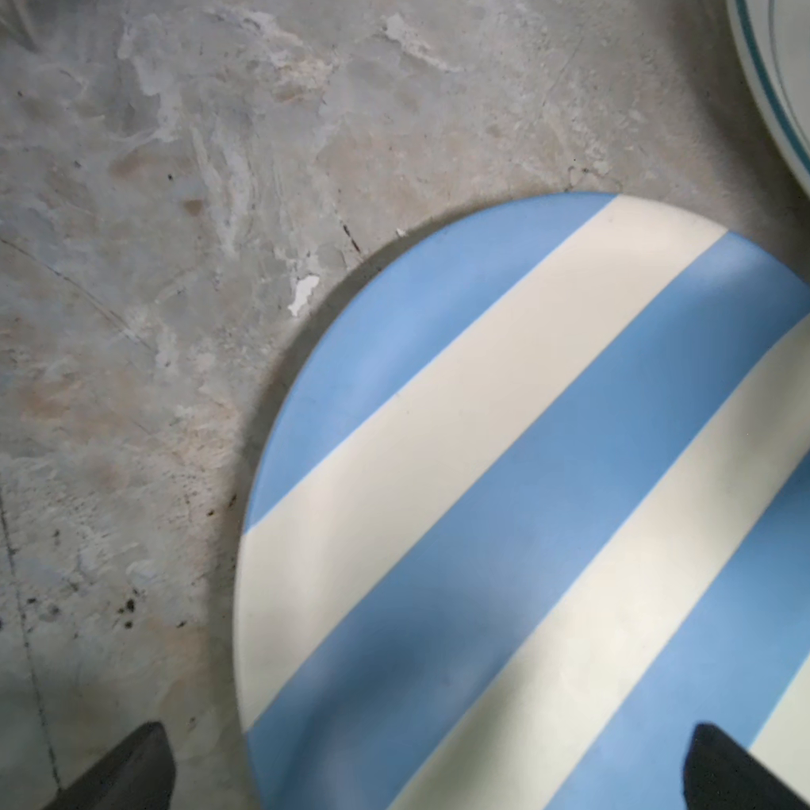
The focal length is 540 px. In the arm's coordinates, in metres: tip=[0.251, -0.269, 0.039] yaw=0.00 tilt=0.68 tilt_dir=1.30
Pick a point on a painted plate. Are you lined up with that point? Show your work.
Painted plate: pixel (593, 532)
Spot straight below the gripper: (393, 703)
Offset right in the picture: about 0.055 m
Offset up in the picture: about 0.037 m
Picture right, in the arm's axes = (cos(yaw), sin(yaw)) = (cos(0.00), sin(0.00)) = (1.000, 0.000)
Picture up, in the arm's axes = (-sin(yaw), cos(yaw)) = (0.000, 1.000)
Move = offset right * picture right + offset up * picture up = 0.055 * (1.000, 0.000) + 0.037 * (0.000, 1.000) = (0.055, 0.037) m
Target = tip + move = (0.251, -0.269) + (0.055, 0.037) = (0.306, -0.232) m
Length of the move = sqrt(0.055^2 + 0.037^2) = 0.066 m
Lined up (within 0.02 m)? 0.066 >= 0.02, so no
